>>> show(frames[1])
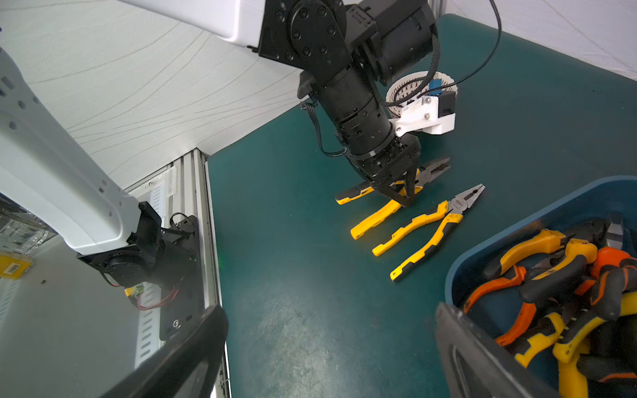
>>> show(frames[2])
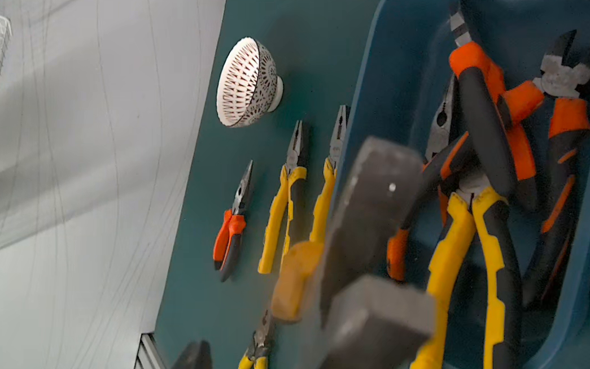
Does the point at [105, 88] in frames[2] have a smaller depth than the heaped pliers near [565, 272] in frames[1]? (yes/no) No
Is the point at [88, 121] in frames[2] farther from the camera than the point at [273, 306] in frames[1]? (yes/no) Yes
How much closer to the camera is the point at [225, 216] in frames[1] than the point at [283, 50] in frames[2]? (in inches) 2.8
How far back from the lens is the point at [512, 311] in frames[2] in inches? 7.9
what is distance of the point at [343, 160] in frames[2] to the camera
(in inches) 11.6
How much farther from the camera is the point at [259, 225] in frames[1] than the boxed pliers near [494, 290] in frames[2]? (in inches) 8.1
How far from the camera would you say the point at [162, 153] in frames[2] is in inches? 28.2
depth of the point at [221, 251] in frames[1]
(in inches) 16.0
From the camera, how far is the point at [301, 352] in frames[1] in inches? 11.3
